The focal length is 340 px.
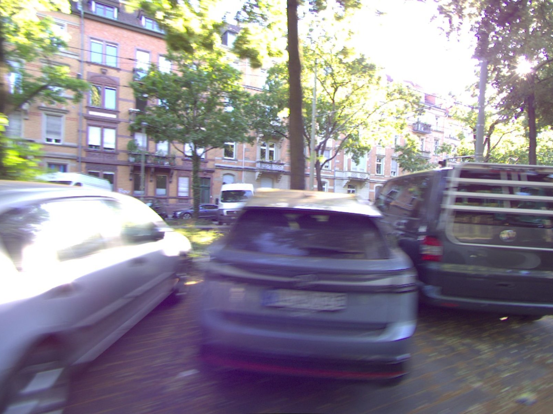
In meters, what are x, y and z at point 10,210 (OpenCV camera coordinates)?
(-1.57, 0.02, 2.07)

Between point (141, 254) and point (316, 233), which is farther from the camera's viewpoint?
point (141, 254)

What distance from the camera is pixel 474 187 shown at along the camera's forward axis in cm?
384

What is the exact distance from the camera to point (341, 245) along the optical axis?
2.32 meters

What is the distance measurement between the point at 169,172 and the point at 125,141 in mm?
4432

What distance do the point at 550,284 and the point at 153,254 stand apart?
14.5ft

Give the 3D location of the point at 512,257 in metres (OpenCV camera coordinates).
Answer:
(2.69, 0.55, 3.77)

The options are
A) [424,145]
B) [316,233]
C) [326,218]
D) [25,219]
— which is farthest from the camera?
[424,145]

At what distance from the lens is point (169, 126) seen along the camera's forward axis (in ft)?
64.0

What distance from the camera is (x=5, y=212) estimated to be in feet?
6.65

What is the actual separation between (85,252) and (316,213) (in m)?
1.90

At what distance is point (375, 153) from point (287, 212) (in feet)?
150

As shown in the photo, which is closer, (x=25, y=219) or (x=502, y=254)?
(x=25, y=219)

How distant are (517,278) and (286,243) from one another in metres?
3.00

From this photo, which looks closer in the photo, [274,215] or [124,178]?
[274,215]

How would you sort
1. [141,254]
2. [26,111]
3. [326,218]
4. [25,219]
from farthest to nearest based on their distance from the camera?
[26,111]
[141,254]
[326,218]
[25,219]

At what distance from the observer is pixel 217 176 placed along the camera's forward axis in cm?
3486

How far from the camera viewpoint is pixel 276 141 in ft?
124

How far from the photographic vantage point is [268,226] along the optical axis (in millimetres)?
2586

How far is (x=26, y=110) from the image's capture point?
26887mm

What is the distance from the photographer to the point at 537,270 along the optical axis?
3.75 meters

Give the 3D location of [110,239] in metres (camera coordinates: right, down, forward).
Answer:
(-1.43, 0.27, 2.99)

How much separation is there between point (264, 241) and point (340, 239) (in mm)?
545
